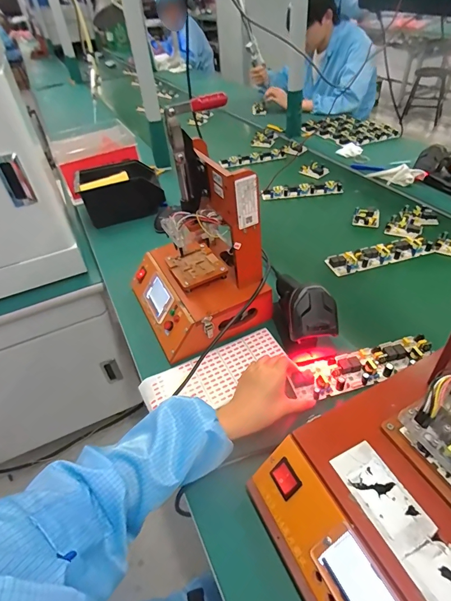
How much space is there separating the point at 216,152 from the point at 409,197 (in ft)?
3.731

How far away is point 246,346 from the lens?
0.632 m

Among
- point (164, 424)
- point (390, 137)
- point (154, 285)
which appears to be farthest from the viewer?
point (390, 137)

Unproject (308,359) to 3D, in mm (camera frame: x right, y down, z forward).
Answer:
(138, 99, 588)

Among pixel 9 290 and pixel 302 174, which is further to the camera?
pixel 302 174

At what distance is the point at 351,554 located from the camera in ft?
1.106

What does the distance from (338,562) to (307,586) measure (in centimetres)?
5.3

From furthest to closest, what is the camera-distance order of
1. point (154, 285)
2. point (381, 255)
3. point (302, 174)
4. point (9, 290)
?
point (302, 174), point (9, 290), point (381, 255), point (154, 285)

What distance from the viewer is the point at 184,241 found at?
0.593m

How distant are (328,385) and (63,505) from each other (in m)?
0.379

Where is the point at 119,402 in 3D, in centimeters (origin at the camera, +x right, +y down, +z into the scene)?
(-36.2, 34.7, 119.7)

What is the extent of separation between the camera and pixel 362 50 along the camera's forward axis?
5.171 ft

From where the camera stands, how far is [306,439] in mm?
406

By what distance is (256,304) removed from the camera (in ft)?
2.063

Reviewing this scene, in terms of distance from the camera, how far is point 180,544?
106.0 cm

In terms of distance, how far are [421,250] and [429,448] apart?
557 millimetres

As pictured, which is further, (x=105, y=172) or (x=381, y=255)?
(x=105, y=172)

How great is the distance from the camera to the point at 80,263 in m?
0.934

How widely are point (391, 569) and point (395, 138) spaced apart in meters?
1.373

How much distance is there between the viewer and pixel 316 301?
21.10 inches

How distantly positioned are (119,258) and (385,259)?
0.674 m

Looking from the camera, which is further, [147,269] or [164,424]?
[147,269]

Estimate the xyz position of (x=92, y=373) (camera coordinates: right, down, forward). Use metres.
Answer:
(-0.420, 0.230, 1.112)
